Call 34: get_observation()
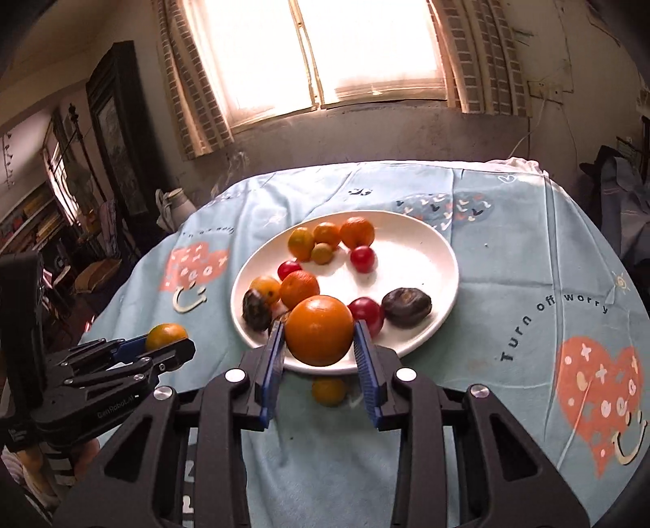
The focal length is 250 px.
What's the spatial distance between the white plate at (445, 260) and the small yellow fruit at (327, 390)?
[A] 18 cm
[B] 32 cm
[A] 18 cm
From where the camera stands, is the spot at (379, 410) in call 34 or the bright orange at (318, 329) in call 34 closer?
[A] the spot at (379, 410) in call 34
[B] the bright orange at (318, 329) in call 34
[A] the spot at (379, 410) in call 34
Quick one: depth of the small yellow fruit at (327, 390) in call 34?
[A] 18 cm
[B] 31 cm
[A] 18 cm
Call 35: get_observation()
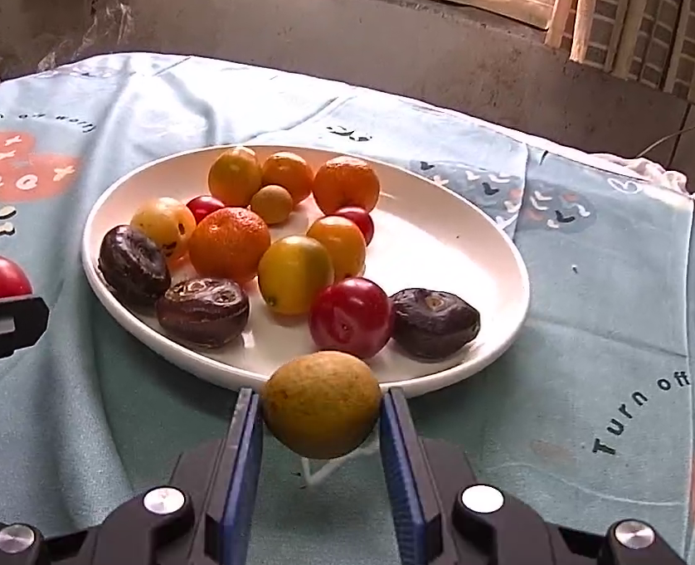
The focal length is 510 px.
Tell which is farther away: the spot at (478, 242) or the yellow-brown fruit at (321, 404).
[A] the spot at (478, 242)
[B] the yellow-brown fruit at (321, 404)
[A] the spot at (478, 242)
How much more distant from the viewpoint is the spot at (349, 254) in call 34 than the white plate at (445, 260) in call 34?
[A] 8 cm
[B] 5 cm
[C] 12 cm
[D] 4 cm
[A] 8 cm
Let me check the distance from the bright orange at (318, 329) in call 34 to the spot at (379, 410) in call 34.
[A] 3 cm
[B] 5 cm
[B] 5 cm
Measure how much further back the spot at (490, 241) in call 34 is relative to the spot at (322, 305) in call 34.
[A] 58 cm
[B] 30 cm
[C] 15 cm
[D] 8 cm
[C] 15 cm
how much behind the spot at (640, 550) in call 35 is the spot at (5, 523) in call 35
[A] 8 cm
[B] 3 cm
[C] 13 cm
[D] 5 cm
[A] 8 cm
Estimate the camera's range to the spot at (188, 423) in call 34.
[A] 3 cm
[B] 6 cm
[B] 6 cm
